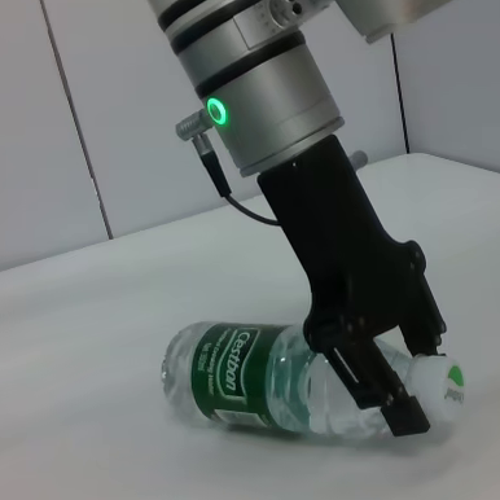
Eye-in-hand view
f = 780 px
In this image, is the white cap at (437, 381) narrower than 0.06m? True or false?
true
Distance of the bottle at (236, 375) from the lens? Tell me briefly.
0.428m or so.
